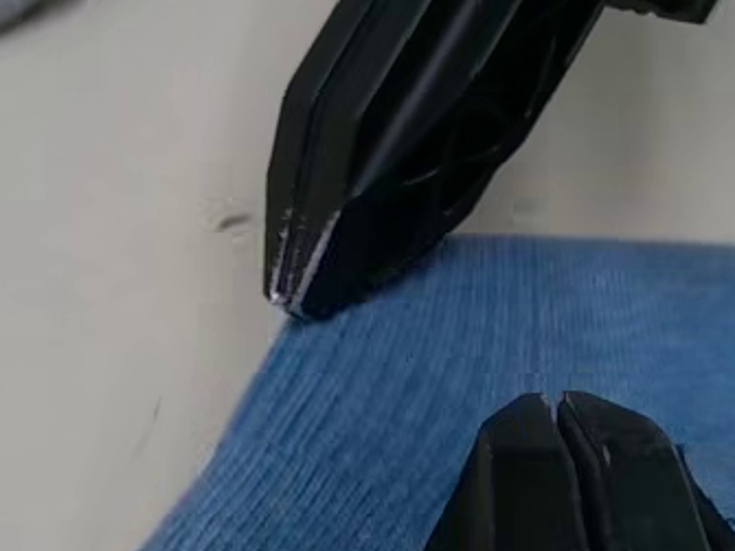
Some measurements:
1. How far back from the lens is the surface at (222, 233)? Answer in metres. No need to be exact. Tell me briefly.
Looking through the camera, the surface at (222, 233) is about 0.18 metres away.
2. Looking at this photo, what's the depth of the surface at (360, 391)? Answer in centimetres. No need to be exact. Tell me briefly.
From the viewpoint of this photo, the surface at (360, 391) is 11 centimetres away.
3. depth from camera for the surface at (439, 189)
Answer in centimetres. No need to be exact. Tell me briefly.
The depth of the surface at (439, 189) is 12 centimetres.
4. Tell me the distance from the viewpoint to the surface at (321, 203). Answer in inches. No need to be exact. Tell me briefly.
In camera coordinates, the surface at (321, 203) has a depth of 5 inches.
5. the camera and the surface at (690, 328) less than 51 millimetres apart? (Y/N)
N.
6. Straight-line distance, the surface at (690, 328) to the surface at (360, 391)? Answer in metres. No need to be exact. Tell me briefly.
The 3D distance between the surface at (690, 328) and the surface at (360, 391) comes to 0.05 metres.
